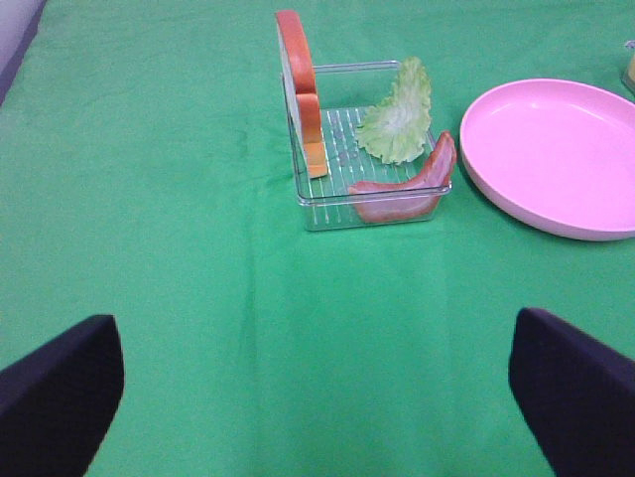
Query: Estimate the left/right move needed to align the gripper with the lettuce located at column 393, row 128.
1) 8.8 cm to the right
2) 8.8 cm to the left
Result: 1
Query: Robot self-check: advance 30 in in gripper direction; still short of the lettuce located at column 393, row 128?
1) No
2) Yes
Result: 1
